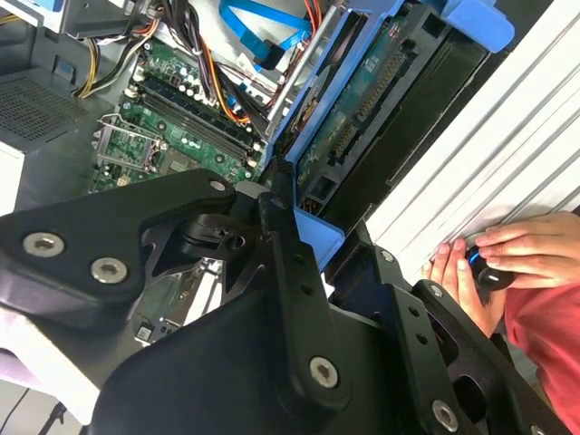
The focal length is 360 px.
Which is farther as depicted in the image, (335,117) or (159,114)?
(159,114)

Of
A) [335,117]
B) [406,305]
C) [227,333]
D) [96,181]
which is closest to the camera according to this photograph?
[227,333]

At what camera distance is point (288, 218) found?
112 millimetres

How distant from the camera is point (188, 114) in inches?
15.57

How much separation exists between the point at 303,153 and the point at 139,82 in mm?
297

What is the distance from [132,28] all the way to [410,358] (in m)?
0.342

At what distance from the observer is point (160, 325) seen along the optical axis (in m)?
0.404

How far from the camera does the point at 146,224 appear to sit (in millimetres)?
81

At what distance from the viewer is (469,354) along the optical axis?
98 mm

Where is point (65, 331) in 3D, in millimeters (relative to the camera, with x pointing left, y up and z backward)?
(39, -20, -62)

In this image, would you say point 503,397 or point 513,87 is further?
point 513,87

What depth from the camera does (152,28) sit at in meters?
0.350

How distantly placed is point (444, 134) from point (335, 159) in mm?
346

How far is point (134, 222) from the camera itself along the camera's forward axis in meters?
0.079

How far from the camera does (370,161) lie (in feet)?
0.386

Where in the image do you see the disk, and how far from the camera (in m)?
(362, 119), 0.114 m

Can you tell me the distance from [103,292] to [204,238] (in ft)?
0.148

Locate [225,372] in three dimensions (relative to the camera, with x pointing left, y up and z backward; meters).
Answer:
(0.011, -0.028, -0.063)
